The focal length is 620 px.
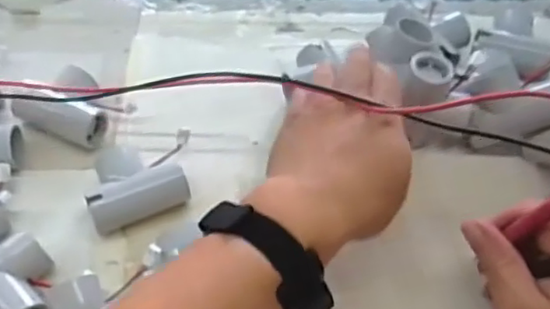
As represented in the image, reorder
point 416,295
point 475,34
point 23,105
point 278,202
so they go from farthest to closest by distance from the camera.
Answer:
1. point 475,34
2. point 23,105
3. point 416,295
4. point 278,202

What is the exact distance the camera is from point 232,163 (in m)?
0.52

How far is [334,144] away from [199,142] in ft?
0.57

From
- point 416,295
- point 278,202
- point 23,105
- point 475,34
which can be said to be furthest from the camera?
point 475,34

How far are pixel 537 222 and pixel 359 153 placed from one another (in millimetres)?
111

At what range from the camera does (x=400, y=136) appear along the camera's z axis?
40.6 cm

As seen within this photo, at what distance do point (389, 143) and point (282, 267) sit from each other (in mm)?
120

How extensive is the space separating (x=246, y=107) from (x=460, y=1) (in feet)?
0.82

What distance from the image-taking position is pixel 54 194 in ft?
1.62

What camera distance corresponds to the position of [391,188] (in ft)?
1.31

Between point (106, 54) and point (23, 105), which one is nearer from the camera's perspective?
point (23, 105)

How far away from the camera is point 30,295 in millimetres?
425

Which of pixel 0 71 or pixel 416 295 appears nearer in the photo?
pixel 416 295

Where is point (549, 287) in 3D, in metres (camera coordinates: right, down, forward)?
(0.158, 0.076, 0.360)

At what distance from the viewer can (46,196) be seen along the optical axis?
0.49m

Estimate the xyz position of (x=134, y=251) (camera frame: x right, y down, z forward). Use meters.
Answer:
(-0.106, 0.073, 0.467)

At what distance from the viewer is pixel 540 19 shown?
24.41 inches

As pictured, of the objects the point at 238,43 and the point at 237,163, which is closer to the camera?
the point at 237,163

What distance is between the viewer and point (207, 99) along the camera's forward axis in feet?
1.80

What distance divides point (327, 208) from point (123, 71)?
29.0 cm

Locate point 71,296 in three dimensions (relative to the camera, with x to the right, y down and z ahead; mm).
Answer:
(-133, 93, 406)

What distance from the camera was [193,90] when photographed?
0.55 meters

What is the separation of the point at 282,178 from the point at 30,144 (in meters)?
0.26
